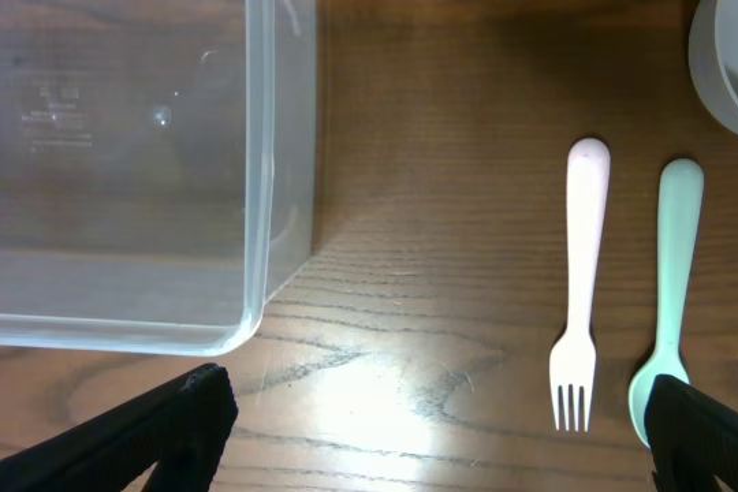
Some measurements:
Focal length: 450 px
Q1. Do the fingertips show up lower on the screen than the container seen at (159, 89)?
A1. yes

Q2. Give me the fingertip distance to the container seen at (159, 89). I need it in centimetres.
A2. 24.1 centimetres

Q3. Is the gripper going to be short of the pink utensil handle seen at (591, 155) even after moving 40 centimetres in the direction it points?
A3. no

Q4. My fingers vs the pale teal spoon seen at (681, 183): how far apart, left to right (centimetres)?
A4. right 12.9 centimetres

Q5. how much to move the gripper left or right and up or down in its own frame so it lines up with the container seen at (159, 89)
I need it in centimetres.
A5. left 15.1 centimetres and up 4.8 centimetres

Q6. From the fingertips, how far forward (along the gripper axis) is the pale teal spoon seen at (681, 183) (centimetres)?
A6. 15.2 centimetres

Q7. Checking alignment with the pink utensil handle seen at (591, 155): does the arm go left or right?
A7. right

